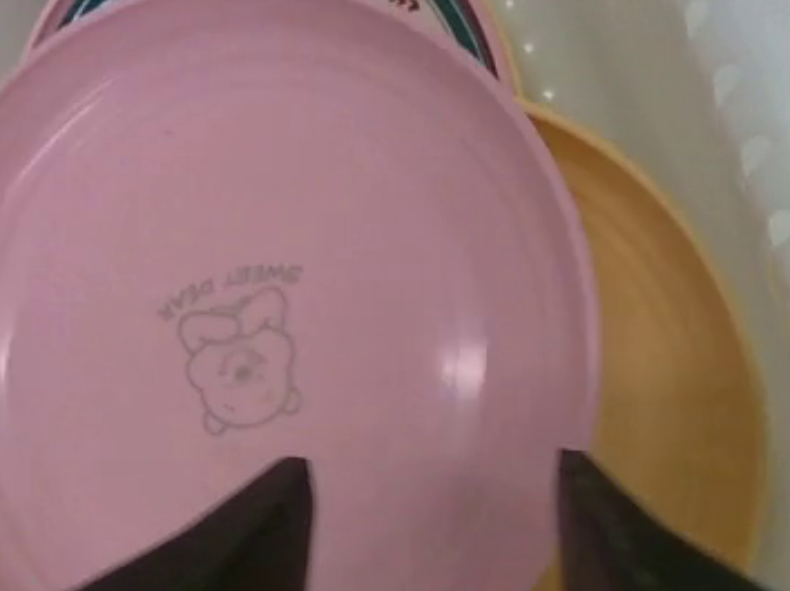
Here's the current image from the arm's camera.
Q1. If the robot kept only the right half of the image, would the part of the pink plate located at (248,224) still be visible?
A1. no

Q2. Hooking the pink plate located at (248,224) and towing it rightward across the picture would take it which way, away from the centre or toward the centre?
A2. toward the centre

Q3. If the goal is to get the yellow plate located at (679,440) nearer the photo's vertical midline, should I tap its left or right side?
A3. right

